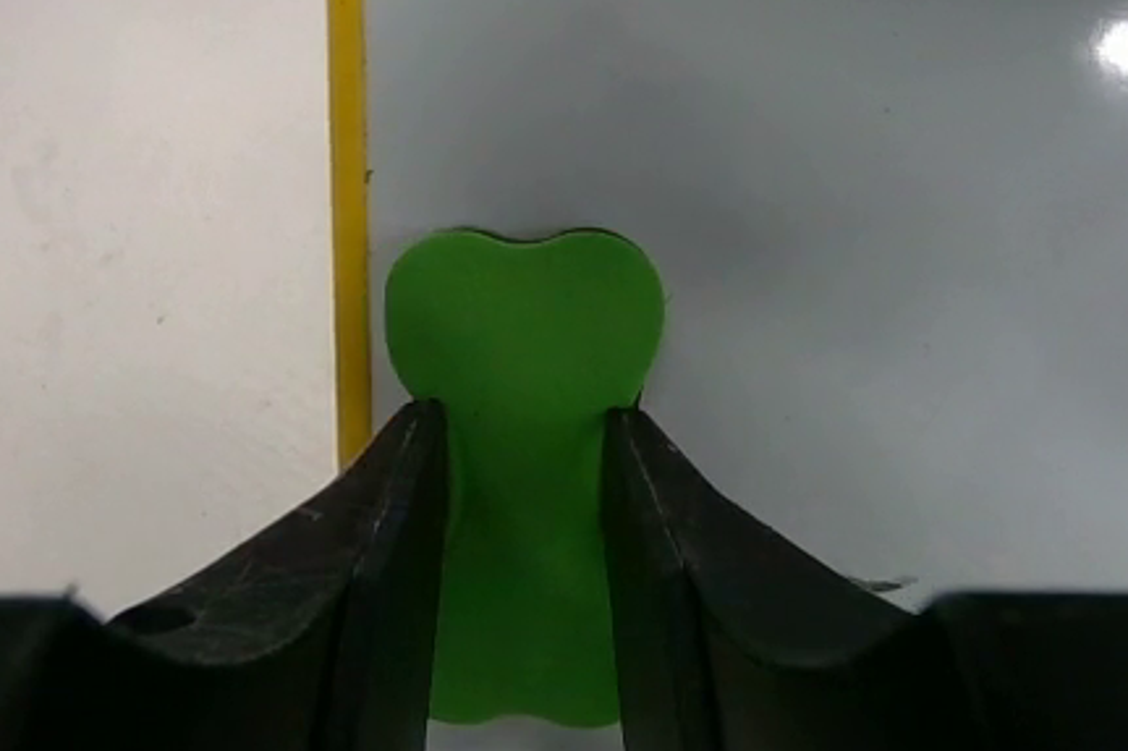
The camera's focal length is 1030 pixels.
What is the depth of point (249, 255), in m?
0.255
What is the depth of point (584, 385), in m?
0.142
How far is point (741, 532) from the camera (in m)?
0.095
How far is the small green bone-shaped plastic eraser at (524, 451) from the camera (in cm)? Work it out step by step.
True size ~ 6.5 cm
Endpoints: (524, 244), (524, 713)
Apparent size = 713 - 244 = 469 px
Depth = focal length * true size / apparent size = 1030 * 6.5 / 469 = 14.3 cm
